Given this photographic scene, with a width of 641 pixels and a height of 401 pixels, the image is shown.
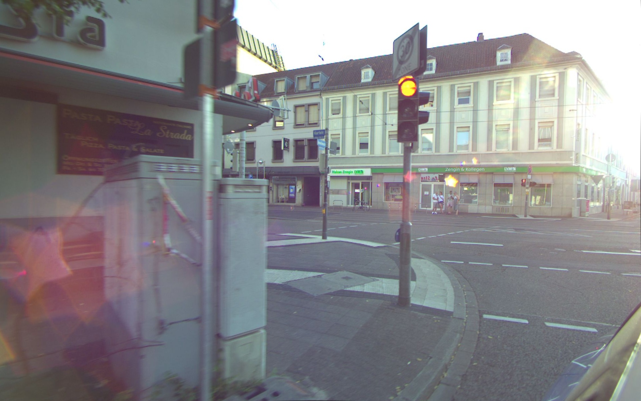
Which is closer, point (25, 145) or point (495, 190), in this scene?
point (25, 145)

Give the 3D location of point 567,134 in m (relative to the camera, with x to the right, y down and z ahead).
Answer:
(18.71, -4.46, 24.72)

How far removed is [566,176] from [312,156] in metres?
24.3

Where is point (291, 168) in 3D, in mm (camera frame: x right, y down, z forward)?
(-2442, -2716, 33001)

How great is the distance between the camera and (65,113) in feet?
15.8

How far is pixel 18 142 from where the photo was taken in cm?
453

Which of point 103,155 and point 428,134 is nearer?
point 103,155

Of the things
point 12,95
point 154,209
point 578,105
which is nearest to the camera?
point 154,209

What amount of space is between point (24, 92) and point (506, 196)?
29146 mm

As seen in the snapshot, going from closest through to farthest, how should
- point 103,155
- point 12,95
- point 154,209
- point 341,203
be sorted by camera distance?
point 154,209, point 12,95, point 103,155, point 341,203

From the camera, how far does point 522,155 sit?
25.9 metres

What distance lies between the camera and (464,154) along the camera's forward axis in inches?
1091

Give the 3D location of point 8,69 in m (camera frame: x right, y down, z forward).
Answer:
(-2.80, -1.11, 3.01)

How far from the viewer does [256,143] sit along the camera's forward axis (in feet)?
120

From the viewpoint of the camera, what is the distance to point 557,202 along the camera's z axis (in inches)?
984

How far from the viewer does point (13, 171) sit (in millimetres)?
4511

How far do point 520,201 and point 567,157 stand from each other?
434 centimetres

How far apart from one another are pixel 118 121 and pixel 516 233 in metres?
13.0

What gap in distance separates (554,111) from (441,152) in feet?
27.5

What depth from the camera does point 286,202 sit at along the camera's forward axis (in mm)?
34935

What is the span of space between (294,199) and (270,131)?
7.63 m

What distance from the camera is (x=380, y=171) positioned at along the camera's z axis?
3067cm

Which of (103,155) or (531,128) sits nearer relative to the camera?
(103,155)
